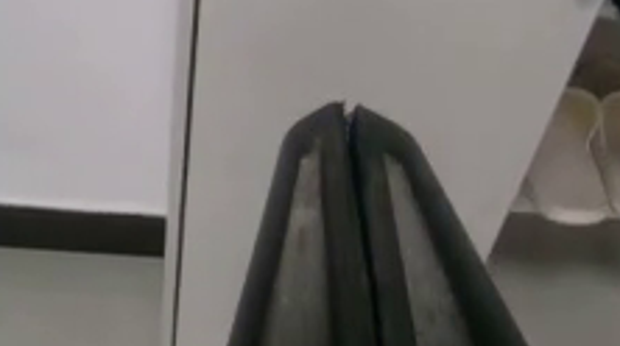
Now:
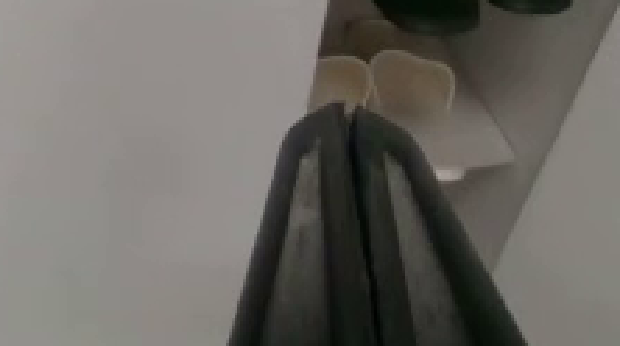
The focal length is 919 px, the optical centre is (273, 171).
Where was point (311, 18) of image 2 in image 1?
[570, 43]
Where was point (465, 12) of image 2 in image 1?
out of view
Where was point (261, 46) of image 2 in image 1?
[518, 58]
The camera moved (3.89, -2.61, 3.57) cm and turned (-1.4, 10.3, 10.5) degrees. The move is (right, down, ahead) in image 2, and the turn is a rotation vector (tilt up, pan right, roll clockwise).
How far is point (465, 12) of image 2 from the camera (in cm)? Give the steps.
Same point in image 1: out of view, so can't triangulate
Estimated depth ~ 57.9 cm
